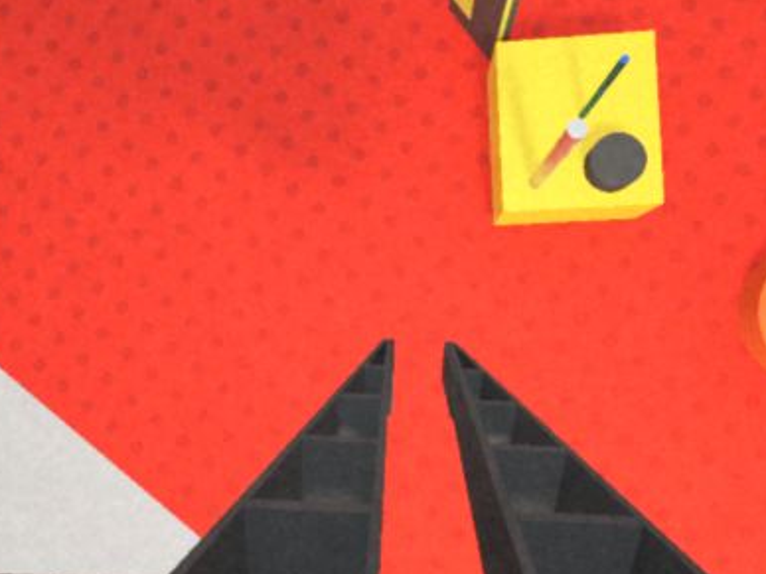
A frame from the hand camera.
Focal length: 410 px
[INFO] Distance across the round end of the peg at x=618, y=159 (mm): 31
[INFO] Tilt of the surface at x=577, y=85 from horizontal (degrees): 0
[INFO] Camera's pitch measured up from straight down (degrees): 8
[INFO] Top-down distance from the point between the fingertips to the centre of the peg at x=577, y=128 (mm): 120
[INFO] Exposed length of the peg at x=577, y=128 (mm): 67
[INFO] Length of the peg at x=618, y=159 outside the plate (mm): 11
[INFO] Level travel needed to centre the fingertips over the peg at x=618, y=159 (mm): 155
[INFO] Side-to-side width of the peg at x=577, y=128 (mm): 9
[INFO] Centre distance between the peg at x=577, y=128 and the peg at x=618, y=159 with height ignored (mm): 44
